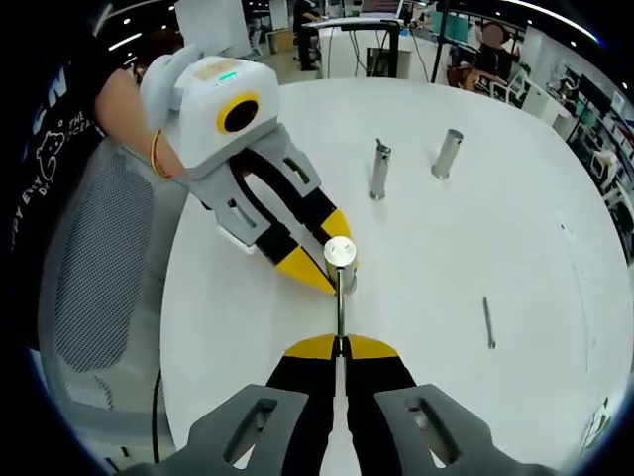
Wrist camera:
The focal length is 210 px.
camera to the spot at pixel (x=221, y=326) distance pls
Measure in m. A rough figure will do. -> 0.16
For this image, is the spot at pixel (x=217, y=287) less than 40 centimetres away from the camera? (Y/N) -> Y
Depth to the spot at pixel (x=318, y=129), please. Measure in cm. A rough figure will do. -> 29
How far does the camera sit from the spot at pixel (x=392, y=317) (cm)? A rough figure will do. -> 16
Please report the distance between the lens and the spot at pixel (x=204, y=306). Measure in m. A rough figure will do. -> 0.17
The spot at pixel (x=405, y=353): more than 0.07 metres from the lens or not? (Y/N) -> Y
